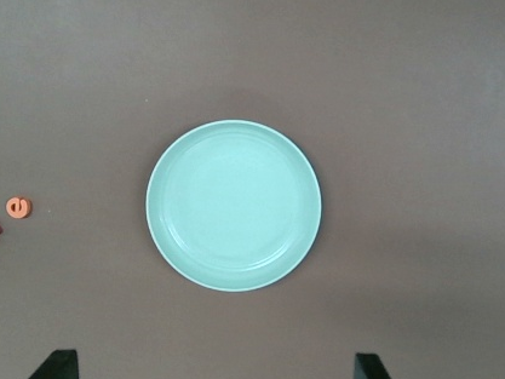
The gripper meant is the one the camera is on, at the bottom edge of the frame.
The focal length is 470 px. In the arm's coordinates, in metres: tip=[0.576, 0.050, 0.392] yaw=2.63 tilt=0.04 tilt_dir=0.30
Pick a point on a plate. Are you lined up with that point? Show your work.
Plate: at (233, 194)
Going straight down, the gripper lands at: (248, 195)
Error right in the image: about -0.018 m
Error up in the image: about 0.001 m
Image right, in the arm's axes = (cos(yaw), sin(yaw)) = (cos(2.63), sin(2.63)) = (-0.872, 0.490)
Image up, in the arm's axes = (-sin(yaw), cos(yaw)) = (-0.490, -0.872)
Move = error right * image right + error up * image up = -0.018 * (-0.872, 0.490) + 0.001 * (-0.490, -0.872) = (0.015, -0.010) m
Goal = tip + move = (0.576, 0.050) + (0.015, -0.010) = (0.591, 0.040) m
Length of the move = sqrt(0.015^2 + (-0.010)^2) = 0.018 m
Lined up (within 0.02 m)? 0.018 < 0.02, so yes
